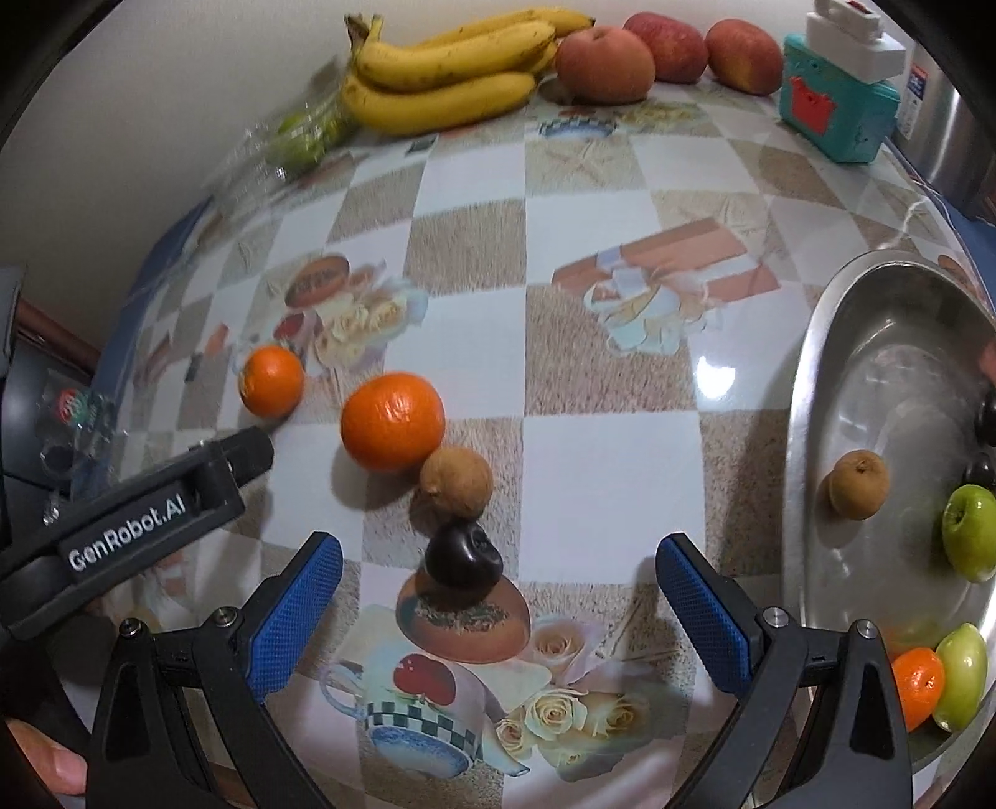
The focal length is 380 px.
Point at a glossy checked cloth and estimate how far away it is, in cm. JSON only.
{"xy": [599, 437], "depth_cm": 13.5}
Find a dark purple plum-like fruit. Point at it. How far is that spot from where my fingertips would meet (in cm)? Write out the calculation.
Where the fingertips would meet: pixel (499, 533), depth: about 12.9 cm
Dark purple plum-like fruit: pixel (465, 555), depth: about 11.6 cm
Ahead = object depth - fingertip depth = 11.6 - 12.9 = -1.3 cm
Right of the fingertips: about -1.1 cm
Down from the fingertips: about 0.4 cm
Straight-line distance = sqrt(ahead^2 + right^2 + down^2) = sqrt((-1.3)^2 + (-1.1)^2 + 0.4^2) = 1.7 cm
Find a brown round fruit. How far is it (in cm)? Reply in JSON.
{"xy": [455, 480], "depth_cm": 12.2}
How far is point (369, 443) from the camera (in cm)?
12.6
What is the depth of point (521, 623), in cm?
12.3
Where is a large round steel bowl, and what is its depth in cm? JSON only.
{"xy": [810, 406], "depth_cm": 8.7}
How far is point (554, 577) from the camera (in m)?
0.125
